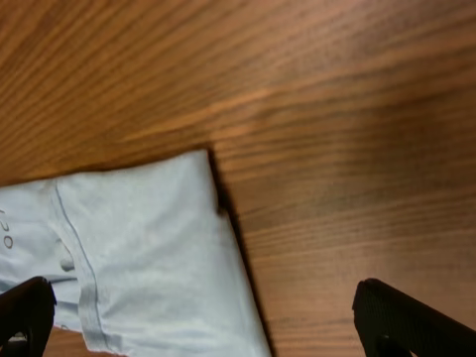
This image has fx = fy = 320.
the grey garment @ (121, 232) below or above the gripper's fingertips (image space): above
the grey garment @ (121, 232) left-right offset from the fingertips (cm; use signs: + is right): -6.6
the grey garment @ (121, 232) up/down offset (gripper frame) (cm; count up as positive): -7.5
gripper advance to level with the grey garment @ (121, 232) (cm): 14.2
